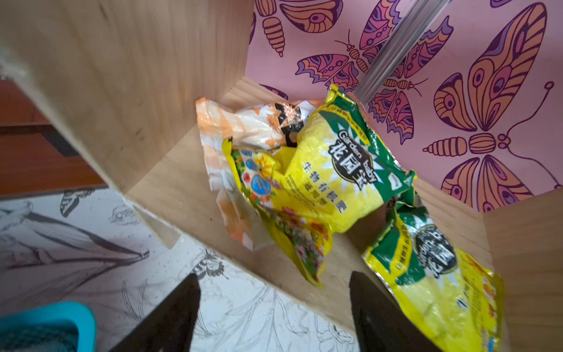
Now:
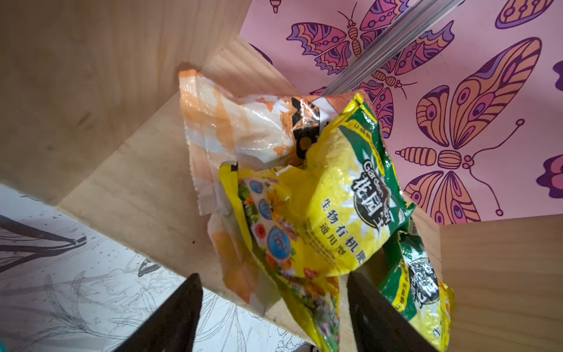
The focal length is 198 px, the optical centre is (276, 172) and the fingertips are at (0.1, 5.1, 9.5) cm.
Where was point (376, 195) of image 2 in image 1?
[354, 156]
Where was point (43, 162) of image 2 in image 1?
[118, 157]
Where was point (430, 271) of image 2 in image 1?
[439, 237]
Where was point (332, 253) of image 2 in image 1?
[313, 203]
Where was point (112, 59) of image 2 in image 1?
[150, 94]
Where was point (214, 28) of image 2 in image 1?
[218, 71]
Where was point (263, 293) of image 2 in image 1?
[254, 235]
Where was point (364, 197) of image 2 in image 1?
[342, 158]
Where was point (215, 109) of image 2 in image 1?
[220, 121]
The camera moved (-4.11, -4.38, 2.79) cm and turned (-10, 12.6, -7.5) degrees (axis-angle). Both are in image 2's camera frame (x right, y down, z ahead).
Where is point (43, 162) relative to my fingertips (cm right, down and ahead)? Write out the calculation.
Same point in image 1: (118, 157)
Lens distortion: small
Without the rotation = (118, 157) rotated by (10, -12.6, 7.5) degrees = (27, 82)
Shift in y = 82 - 162 = -80 px
Pixels from centre = 82 - 172 = -90 px
Depth = (focal length · move down - pixels from centre · move ahead) / shift = (198 · (-4.38) - (-90) · 2.79) / (-80) = (-867.24 - (-251.1)) / (-80) = -616.14 / (-80) = 7.7 cm
Right of the camera = (x - centre x) · depth / focal length = (43 - 276) · 7.7 / 198 = -9.1 cm
Down from the camera = (y - centre y) · depth / focal length = (162 - 172) · 7.7 / 198 = -0.4 cm
From the fingertips = (right, down, depth) - fingertips = (-9.1, -0.4, 7.7) - (0.1, 5.1, 9.5) = (-9.2, -5.5, -1.8) cm
Would the fingertips close on that exact spot? no
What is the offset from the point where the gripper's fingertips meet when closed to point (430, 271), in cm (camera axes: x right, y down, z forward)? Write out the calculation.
Same point in image 1: (439, 237)
Lens distortion: small
Without the rotation = (439, 237) rotated by (10, -12.6, 7.5) degrees = (366, 209)
Shift in x = 366 - 430 = -64 px
Pixels from centre = 366 - 276 = 90 px
Depth = (focal length · move right - pixels from centre · move ahead) / shift = (198 · (-4.11) - 90 · 2.79) / (-64) = (-813.78 - 251.1) / (-64) = -1064.88 / (-64) = 16.6 cm
Right of the camera ≈ 12.9 cm
Down from the camera ≈ 7.7 cm
From the fingertips = (right, down, depth) - fingertips = (12.9, 7.7, 16.6) - (0.1, 5.1, 9.5) = (12.8, 2.6, 7.1) cm
Would the fingertips close on that exact spot? no
